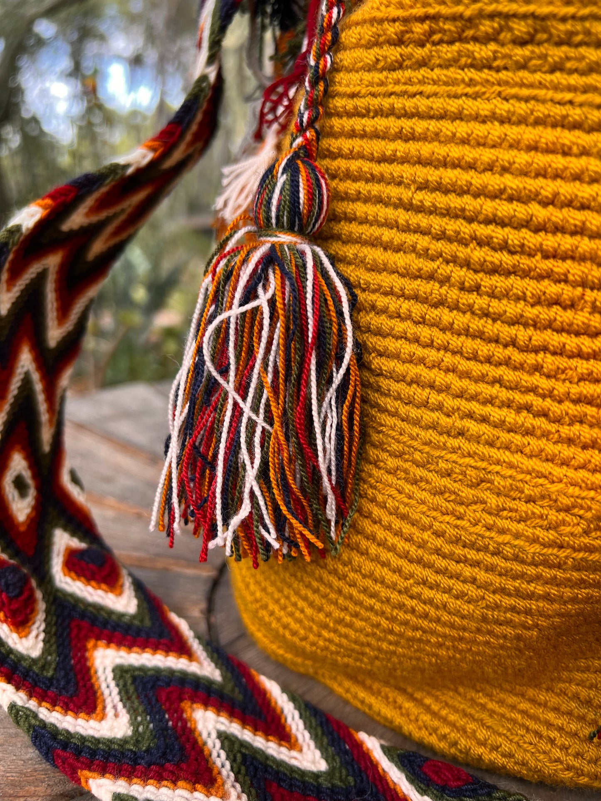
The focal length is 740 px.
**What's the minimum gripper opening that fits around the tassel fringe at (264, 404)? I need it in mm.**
50 mm

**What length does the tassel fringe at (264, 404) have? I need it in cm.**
8.8 cm

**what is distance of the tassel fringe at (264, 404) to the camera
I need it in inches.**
7.5 in

